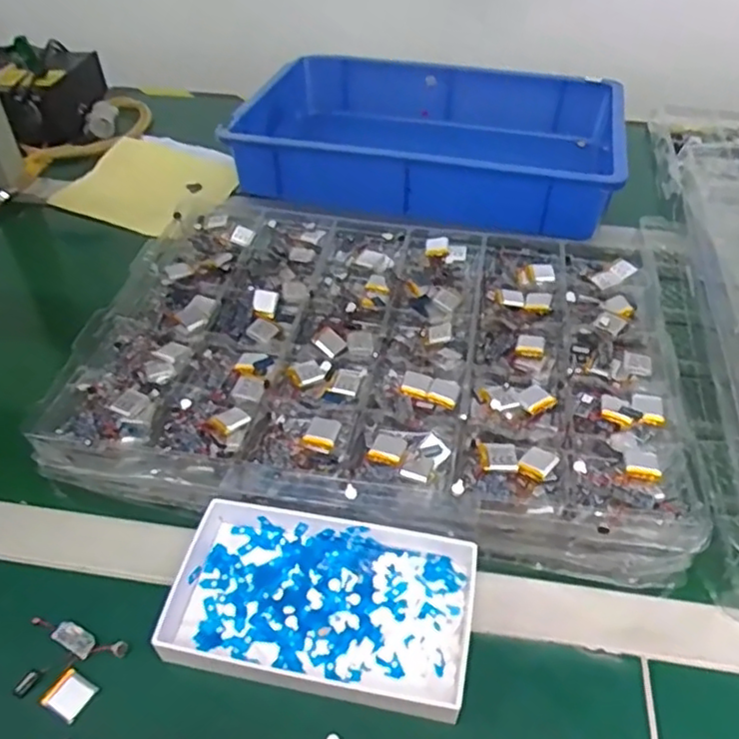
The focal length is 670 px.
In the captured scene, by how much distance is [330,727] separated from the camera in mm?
366

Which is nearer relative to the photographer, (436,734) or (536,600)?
(436,734)

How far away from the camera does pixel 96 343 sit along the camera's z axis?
0.52 m

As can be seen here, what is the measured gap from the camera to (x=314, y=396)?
0.49m

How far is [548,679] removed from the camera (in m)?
0.38

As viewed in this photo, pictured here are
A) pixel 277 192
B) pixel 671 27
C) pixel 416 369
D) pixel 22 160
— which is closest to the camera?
pixel 416 369

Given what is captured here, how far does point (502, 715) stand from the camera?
1.206ft

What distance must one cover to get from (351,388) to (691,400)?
0.27 m

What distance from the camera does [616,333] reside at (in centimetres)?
52.8

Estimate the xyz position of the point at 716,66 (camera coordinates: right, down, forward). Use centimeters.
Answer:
(94.1, -82.2, 180.8)

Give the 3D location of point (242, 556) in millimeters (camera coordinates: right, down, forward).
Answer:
(-84, 124, 441)

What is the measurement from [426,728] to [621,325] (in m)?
0.33

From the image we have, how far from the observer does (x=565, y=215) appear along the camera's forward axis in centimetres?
69.2

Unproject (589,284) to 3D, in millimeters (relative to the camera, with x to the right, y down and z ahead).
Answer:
(192, -74, 581)

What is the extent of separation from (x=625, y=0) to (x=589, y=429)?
1750 mm

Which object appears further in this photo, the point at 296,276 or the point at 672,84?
the point at 672,84

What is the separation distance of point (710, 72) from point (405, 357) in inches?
69.78

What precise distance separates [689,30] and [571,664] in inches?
75.46

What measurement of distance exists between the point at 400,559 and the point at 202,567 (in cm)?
12.9

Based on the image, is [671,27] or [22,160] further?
[671,27]

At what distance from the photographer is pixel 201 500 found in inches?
18.05

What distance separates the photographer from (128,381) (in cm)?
49.4

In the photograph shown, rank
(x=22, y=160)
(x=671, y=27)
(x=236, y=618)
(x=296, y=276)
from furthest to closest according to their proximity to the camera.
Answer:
(x=671, y=27) > (x=22, y=160) > (x=296, y=276) > (x=236, y=618)
